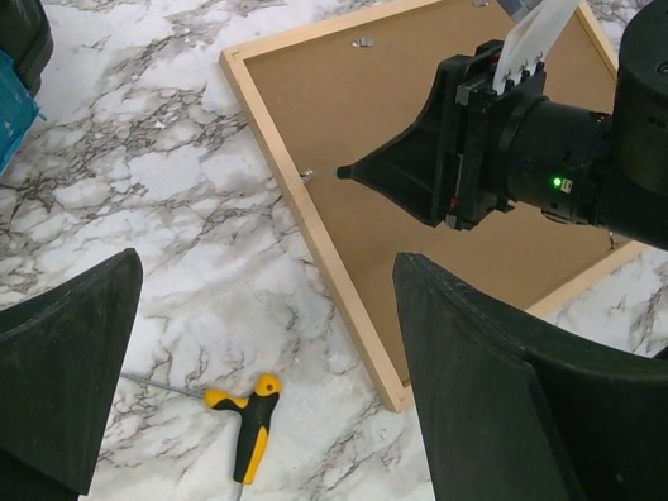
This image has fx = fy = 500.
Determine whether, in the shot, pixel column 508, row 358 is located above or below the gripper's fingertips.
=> below
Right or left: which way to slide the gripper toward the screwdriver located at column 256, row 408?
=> left
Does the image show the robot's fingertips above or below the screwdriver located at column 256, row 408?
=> above
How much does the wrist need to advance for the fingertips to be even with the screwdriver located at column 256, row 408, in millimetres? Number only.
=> 38
